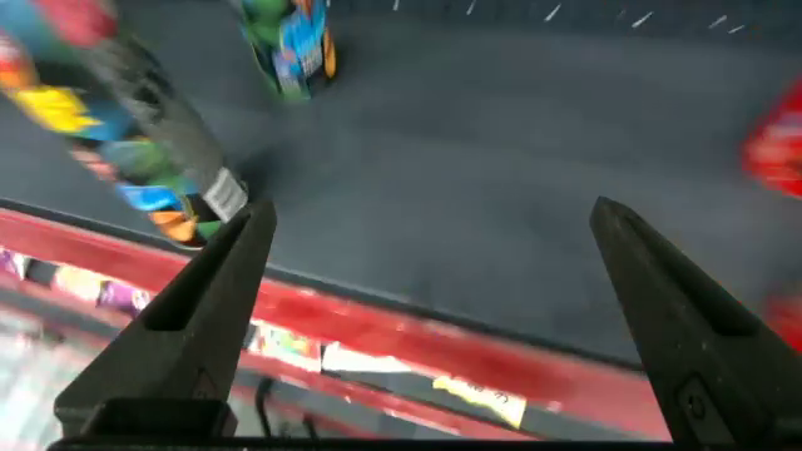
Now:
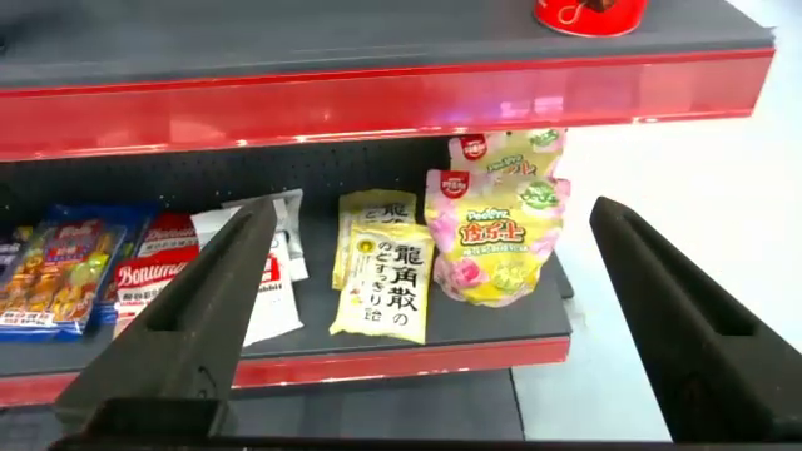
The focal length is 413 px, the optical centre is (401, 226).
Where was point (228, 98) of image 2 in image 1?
[410, 351]
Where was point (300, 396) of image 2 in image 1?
hidden
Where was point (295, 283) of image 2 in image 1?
hidden
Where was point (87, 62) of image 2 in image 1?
[293, 260]
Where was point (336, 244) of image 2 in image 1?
hidden
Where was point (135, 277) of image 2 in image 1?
hidden
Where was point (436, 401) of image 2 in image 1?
hidden
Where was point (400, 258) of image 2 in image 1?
hidden
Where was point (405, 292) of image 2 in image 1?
hidden
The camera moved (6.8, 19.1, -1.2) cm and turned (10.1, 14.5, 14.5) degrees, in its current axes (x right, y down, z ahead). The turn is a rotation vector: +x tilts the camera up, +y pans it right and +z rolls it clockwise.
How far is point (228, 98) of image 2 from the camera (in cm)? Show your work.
Match in image 1: (410, 351)
Lens distortion: small
Without the rotation = (410, 351) rotated by (-10.1, -14.5, -14.5) degrees = (346, 445)
Parallax in y = 445 - 98 = 347 px
Pixels from centre = 445 - 226 = 219 px
Depth = (focal length * move down - pixels from centre * move ahead) / parallax = (413 * 19.1 - 219 * (-1.2)) / 347 = (7888.3 - (-262.8)) / 347 = 8151.1 / 347 = 23.5 cm
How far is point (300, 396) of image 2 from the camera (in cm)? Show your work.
Match in image 1: hidden, so can't triangulate
Estimated depth ≈ 92.0 cm
